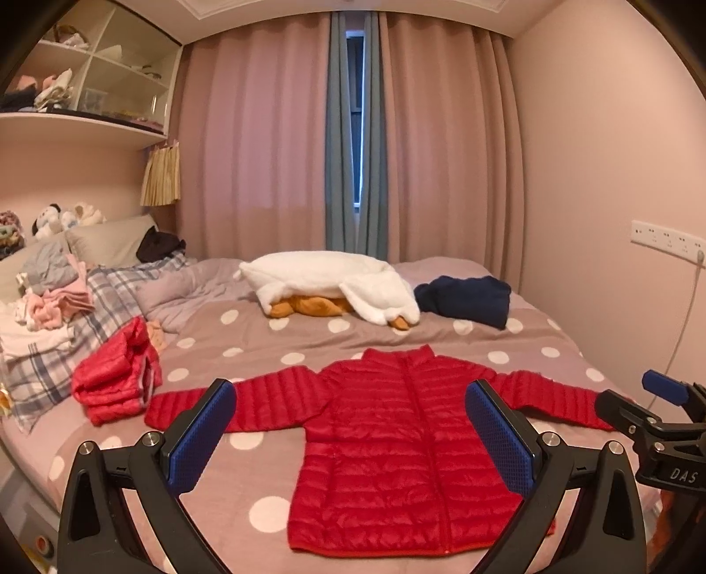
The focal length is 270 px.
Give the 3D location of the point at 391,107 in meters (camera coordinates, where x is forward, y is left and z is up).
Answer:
(1.247, -0.228, 1.112)

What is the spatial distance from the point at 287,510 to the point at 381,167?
154.1 centimetres

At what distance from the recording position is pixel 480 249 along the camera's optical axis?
1.525 metres

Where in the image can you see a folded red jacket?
[117, 374]

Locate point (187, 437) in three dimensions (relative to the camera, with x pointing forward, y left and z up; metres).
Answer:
(0.070, 0.054, -0.044)

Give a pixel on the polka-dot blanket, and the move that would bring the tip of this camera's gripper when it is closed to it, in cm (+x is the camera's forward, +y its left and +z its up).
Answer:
(264,340), offset (69.3, 27.1, -8.3)

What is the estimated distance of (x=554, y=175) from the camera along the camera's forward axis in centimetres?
108.7

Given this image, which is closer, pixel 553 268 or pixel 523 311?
pixel 523 311

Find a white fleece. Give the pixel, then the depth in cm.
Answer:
[330, 282], 88.7 cm

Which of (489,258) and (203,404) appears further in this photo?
(489,258)

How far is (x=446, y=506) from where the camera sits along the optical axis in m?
0.272

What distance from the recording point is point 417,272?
1.295 meters

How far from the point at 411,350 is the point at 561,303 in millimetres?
1088

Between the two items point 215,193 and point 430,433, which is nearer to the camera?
point 430,433

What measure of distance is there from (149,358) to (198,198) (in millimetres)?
1229

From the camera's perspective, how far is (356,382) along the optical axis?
605mm

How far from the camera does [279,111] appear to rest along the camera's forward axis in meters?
1.298

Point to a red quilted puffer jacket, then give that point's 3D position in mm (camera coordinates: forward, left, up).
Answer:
(397,446), at (410, -78, -241)

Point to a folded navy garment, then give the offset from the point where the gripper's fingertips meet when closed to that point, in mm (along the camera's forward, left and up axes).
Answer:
(467,300), offset (708, -382, 45)

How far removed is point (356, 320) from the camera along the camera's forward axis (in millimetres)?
862

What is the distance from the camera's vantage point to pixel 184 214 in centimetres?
147.8

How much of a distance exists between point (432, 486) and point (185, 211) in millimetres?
1873
